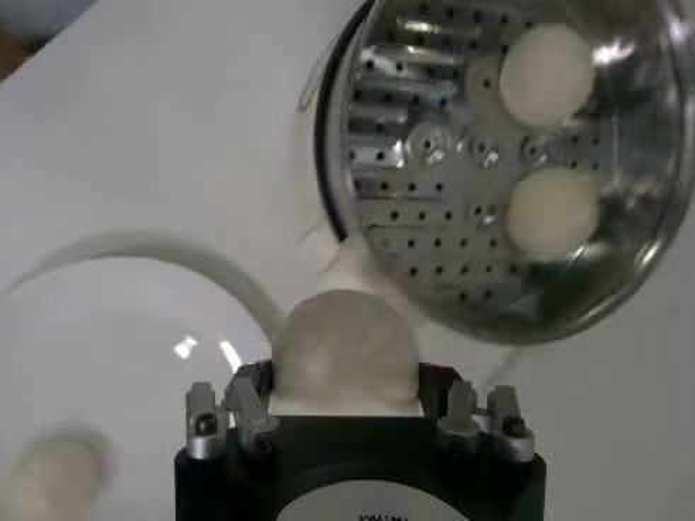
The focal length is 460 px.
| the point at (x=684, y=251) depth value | 0.669 m |
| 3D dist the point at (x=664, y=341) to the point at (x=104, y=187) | 0.749 m |
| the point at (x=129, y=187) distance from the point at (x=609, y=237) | 0.451 m |
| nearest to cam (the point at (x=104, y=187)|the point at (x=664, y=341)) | the point at (x=104, y=187) |
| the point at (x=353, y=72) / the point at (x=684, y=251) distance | 0.580 m |
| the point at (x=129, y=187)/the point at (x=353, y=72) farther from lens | the point at (x=129, y=187) |
